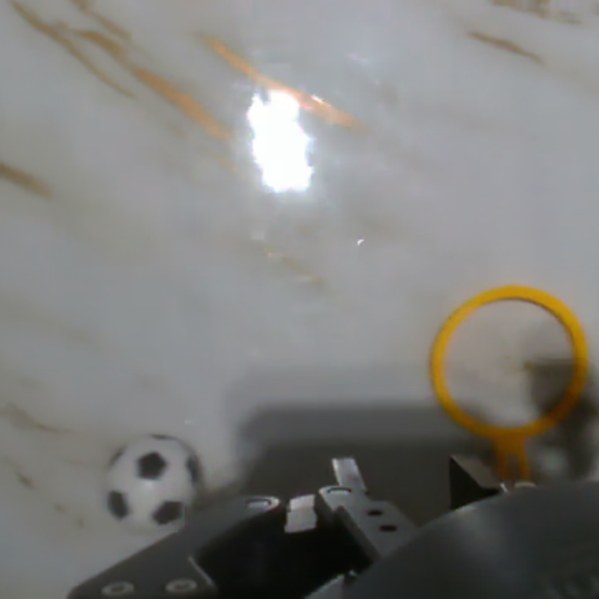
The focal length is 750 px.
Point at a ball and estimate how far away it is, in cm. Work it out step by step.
Position in the image: (155, 471)
Edges: (153, 435), (153, 529)
Size in pixels = 529 − 435 = 94 px
Physical size ≈ 3.3 cm
Depth = focal length × physical size ÷ size in pixels = 750 × 3.3 ÷ 94 = 26.3 cm
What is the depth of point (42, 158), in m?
0.295
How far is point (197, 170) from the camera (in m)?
0.294
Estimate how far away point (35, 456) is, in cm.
29.8
